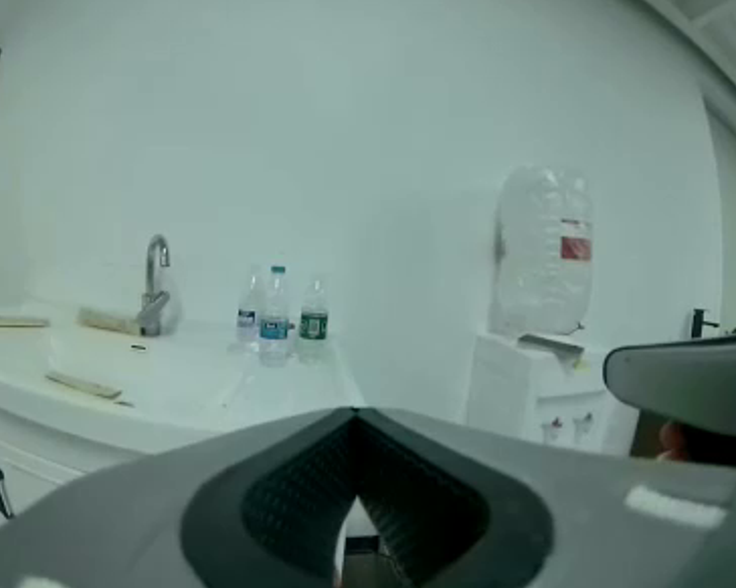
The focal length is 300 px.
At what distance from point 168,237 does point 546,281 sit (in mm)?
992

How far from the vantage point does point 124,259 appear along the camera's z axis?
70.6 cm

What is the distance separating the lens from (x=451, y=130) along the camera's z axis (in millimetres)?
827

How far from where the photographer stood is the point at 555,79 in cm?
87.8

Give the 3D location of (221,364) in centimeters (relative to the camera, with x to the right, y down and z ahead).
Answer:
(-32.9, 16.7, 64.7)

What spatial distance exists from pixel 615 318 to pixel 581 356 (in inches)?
23.64

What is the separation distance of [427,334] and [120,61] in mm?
1294

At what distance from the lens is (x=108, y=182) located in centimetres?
67.1

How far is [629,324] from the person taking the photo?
104.4 centimetres

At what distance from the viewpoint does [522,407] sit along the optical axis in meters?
0.66

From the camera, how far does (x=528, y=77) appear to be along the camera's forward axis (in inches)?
33.77

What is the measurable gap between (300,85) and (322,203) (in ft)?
1.18

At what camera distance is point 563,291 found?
698 millimetres

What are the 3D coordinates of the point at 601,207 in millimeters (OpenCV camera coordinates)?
(875, -300, 959)

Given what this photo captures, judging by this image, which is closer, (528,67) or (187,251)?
(187,251)

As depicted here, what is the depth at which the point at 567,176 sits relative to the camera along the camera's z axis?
68.6 cm

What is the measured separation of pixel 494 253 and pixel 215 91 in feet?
3.15

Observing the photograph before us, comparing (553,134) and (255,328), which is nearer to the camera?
(255,328)

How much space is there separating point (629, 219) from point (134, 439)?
156.8cm

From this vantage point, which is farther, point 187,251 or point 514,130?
point 514,130

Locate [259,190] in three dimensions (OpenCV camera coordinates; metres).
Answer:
(-0.290, -0.273, 0.753)
